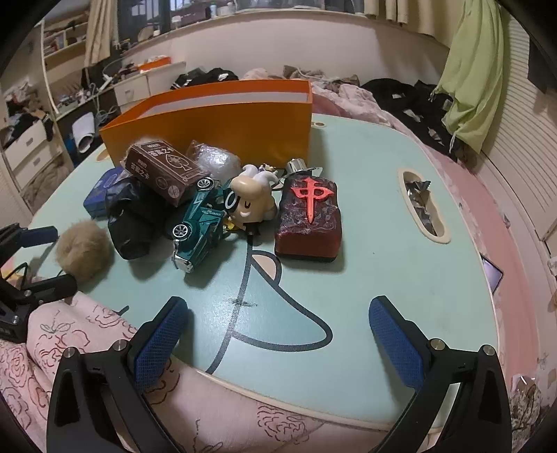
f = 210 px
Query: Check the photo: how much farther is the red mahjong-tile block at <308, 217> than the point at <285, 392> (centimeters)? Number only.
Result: 4.0
